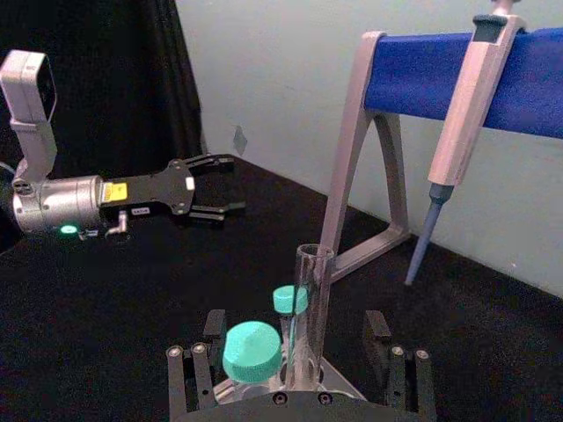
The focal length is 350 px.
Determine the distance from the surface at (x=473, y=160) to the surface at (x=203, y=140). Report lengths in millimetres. 769 millimetres.
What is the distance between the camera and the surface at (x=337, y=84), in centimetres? 53.9 centimetres.
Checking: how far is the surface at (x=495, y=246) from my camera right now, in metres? 0.418 metres.
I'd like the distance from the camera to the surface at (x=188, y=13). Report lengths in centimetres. 82.2 centimetres.
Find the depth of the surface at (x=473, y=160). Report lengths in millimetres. 405 millimetres.
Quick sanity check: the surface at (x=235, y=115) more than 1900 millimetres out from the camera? No.
